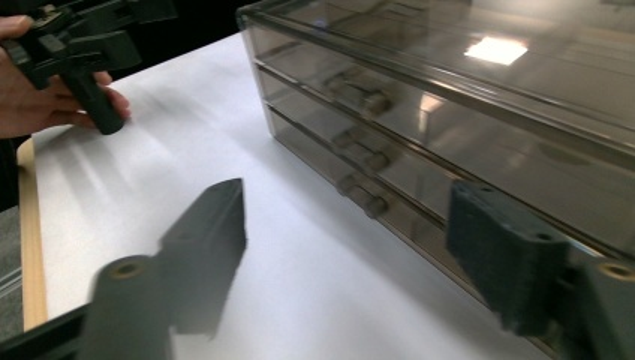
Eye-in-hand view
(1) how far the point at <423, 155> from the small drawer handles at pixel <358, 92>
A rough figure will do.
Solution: Roughly 4 cm.
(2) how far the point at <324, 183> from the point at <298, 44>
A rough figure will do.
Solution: Roughly 10 cm.
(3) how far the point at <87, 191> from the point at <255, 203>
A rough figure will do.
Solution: Roughly 15 cm.
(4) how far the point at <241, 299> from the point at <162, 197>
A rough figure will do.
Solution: Roughly 12 cm.
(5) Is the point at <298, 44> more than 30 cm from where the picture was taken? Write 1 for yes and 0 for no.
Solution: 0
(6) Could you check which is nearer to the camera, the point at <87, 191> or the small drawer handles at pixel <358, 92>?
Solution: The small drawer handles at pixel <358, 92>, I think.
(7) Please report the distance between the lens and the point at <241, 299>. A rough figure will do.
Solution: 18 cm, roughly.
